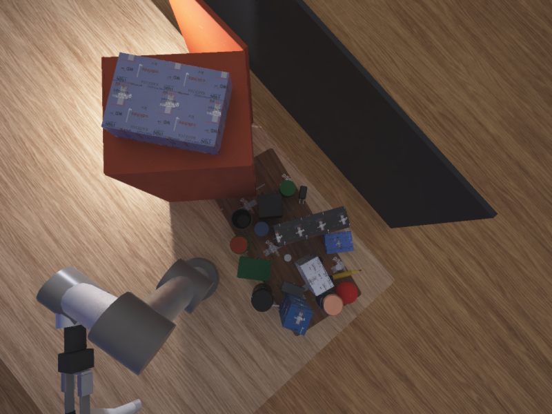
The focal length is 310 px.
In camera coordinates, the spot at (382, 303) has a depth of 67 inches.
The estimated depth of the jar seen at (262, 297) from the camera is 36 inches.
Relative to the camera, the block seen at (292, 289) sits at a depth of 41 inches.
